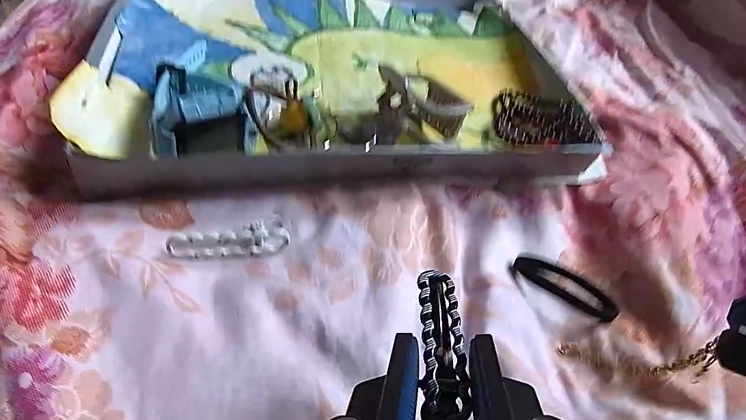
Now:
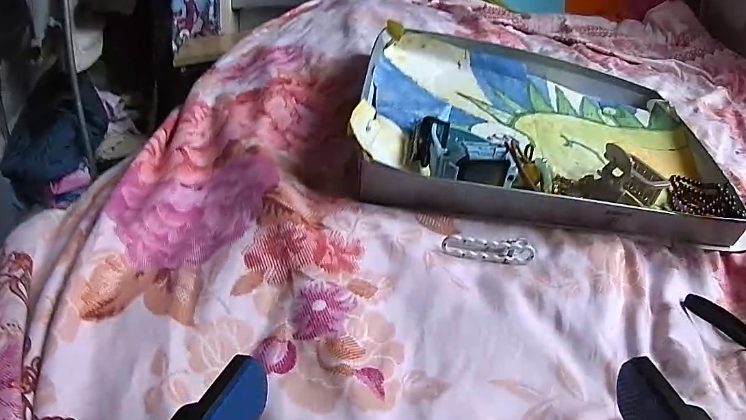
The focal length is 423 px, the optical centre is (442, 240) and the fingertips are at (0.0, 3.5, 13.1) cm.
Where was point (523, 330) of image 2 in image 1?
[271, 362]
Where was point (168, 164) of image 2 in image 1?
out of view
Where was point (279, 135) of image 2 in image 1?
[20, 125]
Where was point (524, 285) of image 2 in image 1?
[273, 291]
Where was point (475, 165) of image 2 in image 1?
[198, 128]
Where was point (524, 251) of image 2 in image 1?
[273, 237]
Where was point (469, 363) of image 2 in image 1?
out of view
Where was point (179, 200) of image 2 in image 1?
out of view
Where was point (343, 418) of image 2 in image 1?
out of view
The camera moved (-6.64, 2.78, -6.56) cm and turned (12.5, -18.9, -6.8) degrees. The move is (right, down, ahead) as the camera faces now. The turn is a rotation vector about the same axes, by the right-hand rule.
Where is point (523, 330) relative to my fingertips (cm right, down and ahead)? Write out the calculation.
Same point in image 1: (271, 362)
Lens distortion: too large to triangulate
Depth ≈ 21.6 cm
Right of the camera ≈ 4.3 cm
Down from the camera ≈ 4.7 cm
From the fingertips = (right, down, depth) - fingertips = (4.3, 4.7, 21.6) - (0.0, 3.5, 13.1) = (4.3, 1.2, 8.5) cm
Between the fingers? no
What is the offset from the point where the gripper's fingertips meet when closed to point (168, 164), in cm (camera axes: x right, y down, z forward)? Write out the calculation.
Same point in image 1: out of view, so can't triangulate
Depth ≈ 26.5 cm
Right of the camera ≈ -20.5 cm
Down from the camera ≈ -5.7 cm
From the fingertips = (right, down, depth) - fingertips = (-20.5, -5.7, 26.5) - (0.0, 3.5, 13.1) = (-20.5, -9.2, 13.4) cm
Between the fingers? no
